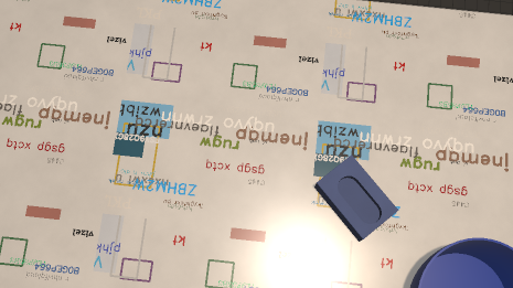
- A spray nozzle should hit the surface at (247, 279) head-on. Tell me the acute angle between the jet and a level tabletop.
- 90 degrees
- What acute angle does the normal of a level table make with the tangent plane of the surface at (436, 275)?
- 90 degrees
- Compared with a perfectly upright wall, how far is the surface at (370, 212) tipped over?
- 90 degrees
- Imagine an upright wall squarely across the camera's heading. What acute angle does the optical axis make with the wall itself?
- 13 degrees
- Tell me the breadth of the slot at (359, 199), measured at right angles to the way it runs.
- 0.03 m
